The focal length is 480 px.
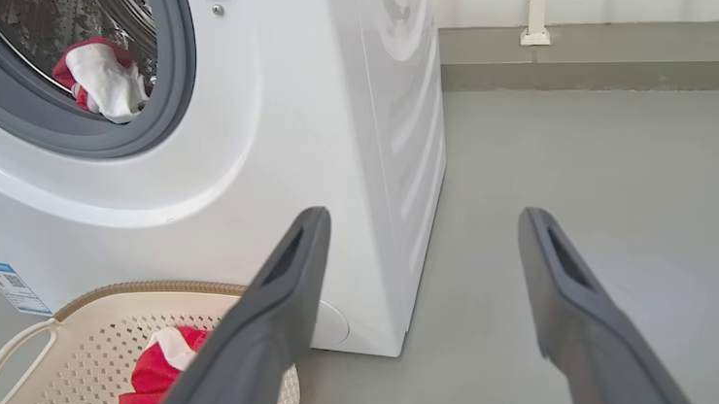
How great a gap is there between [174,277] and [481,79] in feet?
2.869

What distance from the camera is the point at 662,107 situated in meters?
0.997

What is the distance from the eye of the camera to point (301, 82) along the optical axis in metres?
0.378

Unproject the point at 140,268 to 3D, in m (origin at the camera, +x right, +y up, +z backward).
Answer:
(-0.263, -0.080, -0.603)

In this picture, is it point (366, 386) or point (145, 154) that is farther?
point (366, 386)

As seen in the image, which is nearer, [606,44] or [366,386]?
[366,386]

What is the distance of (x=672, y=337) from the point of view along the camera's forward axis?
571 millimetres

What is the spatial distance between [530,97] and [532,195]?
1.287 ft

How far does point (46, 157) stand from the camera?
553mm

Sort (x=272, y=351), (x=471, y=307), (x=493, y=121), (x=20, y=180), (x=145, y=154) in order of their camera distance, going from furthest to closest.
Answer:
(x=493, y=121)
(x=471, y=307)
(x=20, y=180)
(x=145, y=154)
(x=272, y=351)

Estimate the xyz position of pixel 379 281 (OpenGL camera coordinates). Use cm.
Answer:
(2.0, -8.3, -50.7)

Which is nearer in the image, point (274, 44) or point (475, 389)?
point (274, 44)

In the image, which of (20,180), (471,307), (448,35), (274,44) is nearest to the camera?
(274,44)

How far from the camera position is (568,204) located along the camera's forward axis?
31.43 inches

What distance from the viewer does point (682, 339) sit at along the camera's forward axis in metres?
0.567

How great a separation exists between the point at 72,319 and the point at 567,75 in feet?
3.509

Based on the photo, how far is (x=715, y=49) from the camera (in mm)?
1015

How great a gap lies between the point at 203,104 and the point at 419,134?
30.0 cm

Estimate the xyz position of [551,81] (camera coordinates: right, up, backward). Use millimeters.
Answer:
(466, 296, -1118)

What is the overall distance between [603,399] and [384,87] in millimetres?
430

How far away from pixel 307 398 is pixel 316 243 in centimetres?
55.5

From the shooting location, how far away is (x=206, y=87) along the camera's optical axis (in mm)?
433

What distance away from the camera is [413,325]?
66.3 centimetres
